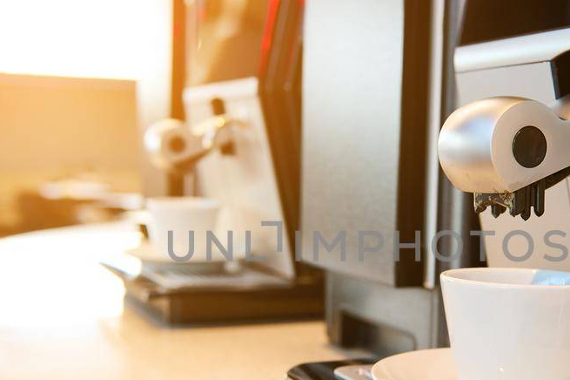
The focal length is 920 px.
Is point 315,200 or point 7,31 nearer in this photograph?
point 315,200

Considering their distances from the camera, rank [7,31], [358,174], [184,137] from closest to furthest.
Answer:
[358,174]
[184,137]
[7,31]

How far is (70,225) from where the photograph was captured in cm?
826

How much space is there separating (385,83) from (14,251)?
1.13m

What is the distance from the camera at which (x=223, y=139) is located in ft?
4.07

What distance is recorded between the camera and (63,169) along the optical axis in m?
10.2

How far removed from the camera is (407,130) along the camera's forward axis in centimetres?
79

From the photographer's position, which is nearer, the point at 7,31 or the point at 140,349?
the point at 140,349

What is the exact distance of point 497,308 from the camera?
1.61 feet

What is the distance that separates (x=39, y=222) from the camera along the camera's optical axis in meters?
8.34

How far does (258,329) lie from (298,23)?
0.38 meters

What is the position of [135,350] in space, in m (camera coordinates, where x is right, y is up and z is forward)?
(-0.15, -0.16, 0.92)

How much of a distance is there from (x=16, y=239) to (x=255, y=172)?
920 millimetres

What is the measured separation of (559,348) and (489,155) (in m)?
0.12

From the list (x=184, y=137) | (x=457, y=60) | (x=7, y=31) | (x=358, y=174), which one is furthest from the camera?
(x=7, y=31)

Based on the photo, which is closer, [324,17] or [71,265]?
[324,17]

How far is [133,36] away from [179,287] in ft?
22.8

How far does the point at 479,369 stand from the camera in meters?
0.51

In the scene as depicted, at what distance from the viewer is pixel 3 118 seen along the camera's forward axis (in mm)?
10042

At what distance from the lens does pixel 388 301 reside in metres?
0.85

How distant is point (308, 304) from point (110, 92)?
9589 millimetres

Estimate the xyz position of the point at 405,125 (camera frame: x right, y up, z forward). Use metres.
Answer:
(0.10, 0.06, 0.78)

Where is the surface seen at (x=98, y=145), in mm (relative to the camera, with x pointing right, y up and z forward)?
(-2032, 483, 10363)
